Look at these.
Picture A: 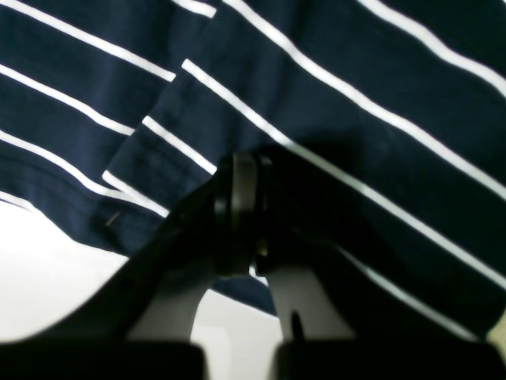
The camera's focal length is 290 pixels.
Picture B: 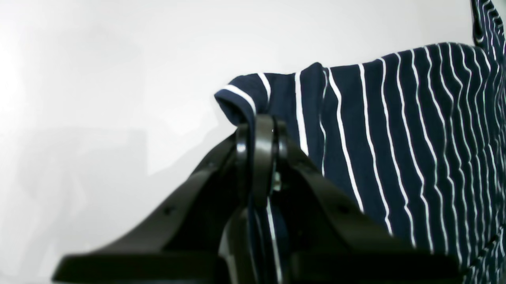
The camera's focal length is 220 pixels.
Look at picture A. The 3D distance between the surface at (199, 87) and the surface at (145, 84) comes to 2.7 cm.
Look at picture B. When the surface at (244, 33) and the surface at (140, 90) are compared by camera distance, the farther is the surface at (244, 33).
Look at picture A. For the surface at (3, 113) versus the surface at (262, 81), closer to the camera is the surface at (262, 81).
